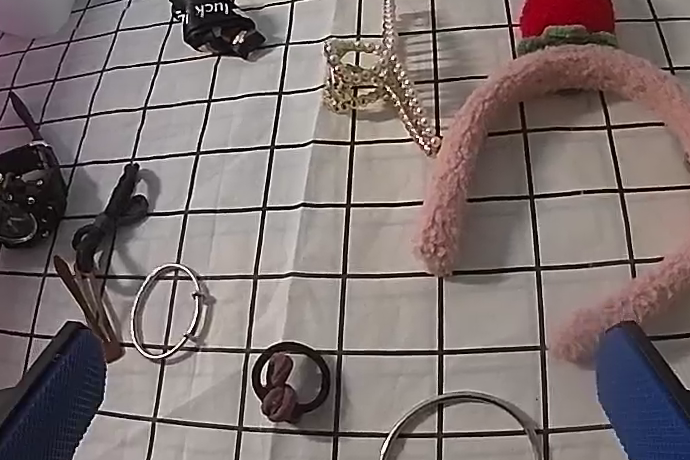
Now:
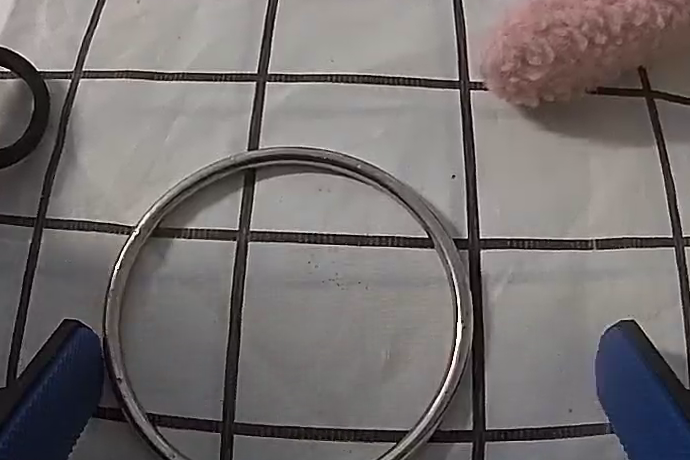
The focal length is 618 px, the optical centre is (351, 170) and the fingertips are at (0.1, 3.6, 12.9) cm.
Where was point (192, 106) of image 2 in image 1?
[406, 370]
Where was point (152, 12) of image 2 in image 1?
[374, 312]
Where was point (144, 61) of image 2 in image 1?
[376, 344]
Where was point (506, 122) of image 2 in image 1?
[563, 367]
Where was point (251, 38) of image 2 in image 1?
[432, 329]
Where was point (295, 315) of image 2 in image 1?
out of view
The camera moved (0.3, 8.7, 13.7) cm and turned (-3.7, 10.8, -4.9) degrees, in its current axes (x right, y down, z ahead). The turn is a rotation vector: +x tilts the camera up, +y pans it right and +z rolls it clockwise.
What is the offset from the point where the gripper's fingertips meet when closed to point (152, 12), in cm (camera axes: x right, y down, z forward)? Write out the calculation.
Same point in image 1: (374, 312)
Lens distortion: noticeable, but triangulation still works here
With the camera's turn undone = (374, 312) rotated by (3.7, -10.8, 4.9) degrees = (247, 268)
Disparity in y = 268 − 12 = 256 px
Pixels from centre = 268 − 170 = 98 px
Depth = (focal length × move down − pixels from centre × move ahead) ÷ disparity = (618 × 8.7 − 98 × 13.7) ÷ 256 = (5376.6 − 1342.6) ÷ 256 = 4034 ÷ 256 = 15.8 cm
Right of the camera ≈ -5.4 cm
Down from the camera ≈ -4.3 cm
Offset = (right, down, depth) − fingertips = (-5.4, -4.3, 15.8) − (0.1, 3.6, 12.9) = (-5.5, -7.9, 2.9) cm
Between the fingers? no
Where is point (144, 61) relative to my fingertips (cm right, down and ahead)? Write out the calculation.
Same point in image 1: (376, 344)
Lens distortion: small
With the camera's turn undone = (376, 344) rotated by (3.7, -10.8, 4.9) degrees = (246, 300)
Disparity in y = 300 − 61 = 239 px
Pixels from centre = 300 − 170 = 130 px
Depth = (focal length × move down − pixels from centre × move ahead) ÷ disparity = (618 × 8.7 − 130 × 13.7) ÷ 239 = (5376.6 − 1781) ÷ 239 = 3595.6 ÷ 239 = 15.0 cm
Right of the camera ≈ -5.3 cm
Down from the camera ≈ -2.8 cm
Offset = (right, down, depth) − fingertips = (-5.3, -2.8, 15.0) − (0.1, 3.6, 12.9) = (-5.4, -6.4, 2.1) cm
Between the fingers? no
